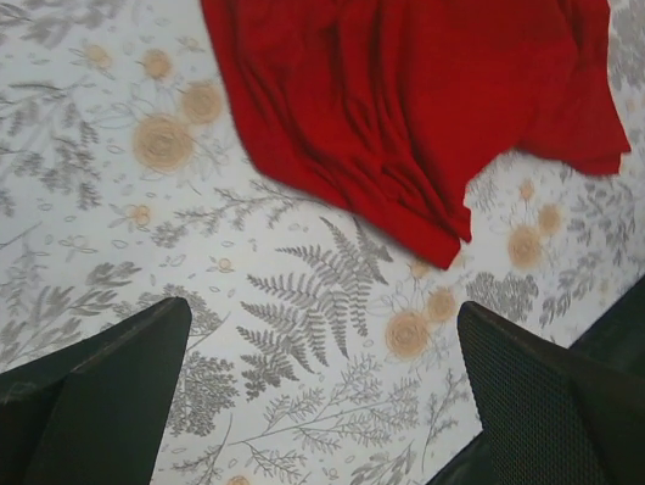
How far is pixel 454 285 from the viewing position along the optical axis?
41.0cm

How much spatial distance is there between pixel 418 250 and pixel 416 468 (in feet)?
0.59

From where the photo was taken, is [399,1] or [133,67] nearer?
[133,67]

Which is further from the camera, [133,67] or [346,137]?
[346,137]

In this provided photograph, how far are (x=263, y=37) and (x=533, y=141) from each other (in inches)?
10.15

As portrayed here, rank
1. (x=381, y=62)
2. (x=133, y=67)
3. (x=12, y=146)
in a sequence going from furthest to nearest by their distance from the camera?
(x=381, y=62), (x=133, y=67), (x=12, y=146)

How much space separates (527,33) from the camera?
0.43 metres

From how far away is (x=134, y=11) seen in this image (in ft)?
1.07

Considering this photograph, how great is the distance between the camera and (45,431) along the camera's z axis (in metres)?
0.07

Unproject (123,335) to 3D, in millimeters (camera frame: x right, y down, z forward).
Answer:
(-45, 21, 108)

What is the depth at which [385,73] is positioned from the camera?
14.30 inches

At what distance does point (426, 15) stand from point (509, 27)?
97mm

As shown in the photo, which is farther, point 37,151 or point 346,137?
point 346,137

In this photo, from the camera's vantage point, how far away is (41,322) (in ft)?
0.97

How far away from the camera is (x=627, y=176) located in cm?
49.9

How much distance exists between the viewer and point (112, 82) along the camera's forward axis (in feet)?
1.05

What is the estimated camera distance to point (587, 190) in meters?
0.48

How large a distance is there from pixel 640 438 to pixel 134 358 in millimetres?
98

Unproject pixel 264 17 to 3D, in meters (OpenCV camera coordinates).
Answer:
(-0.043, -0.167, 0.356)

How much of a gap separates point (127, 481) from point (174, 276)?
0.23 meters

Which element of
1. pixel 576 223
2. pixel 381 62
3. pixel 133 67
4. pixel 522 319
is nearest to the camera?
pixel 133 67

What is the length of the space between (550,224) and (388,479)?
27.6 centimetres

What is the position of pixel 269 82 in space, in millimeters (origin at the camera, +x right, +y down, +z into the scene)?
(-38, -115, 346)
